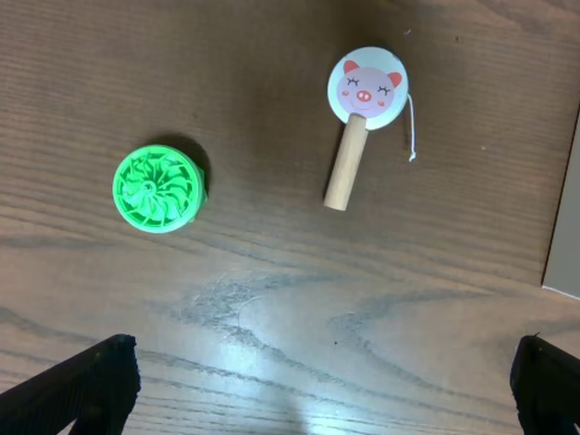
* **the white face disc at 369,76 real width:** 4.9 cm
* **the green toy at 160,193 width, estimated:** 5.2 cm
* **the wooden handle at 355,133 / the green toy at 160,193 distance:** 12.2 cm
